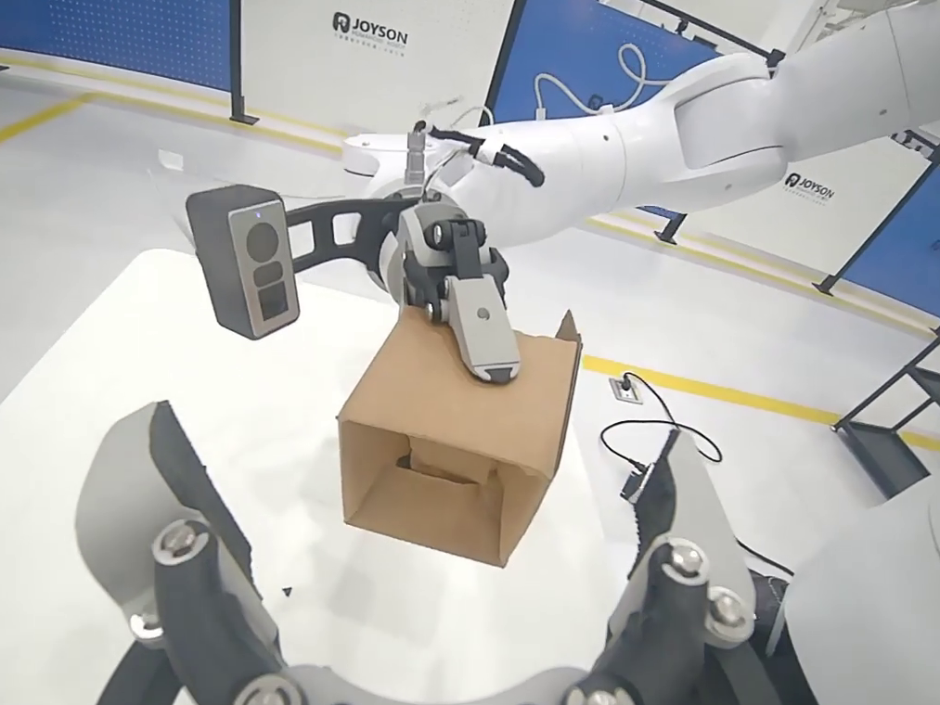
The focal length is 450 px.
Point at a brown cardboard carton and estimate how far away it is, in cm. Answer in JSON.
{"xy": [431, 371], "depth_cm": 17.9}
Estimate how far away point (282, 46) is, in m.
2.292
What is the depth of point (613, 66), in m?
2.281
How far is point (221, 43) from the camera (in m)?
2.267
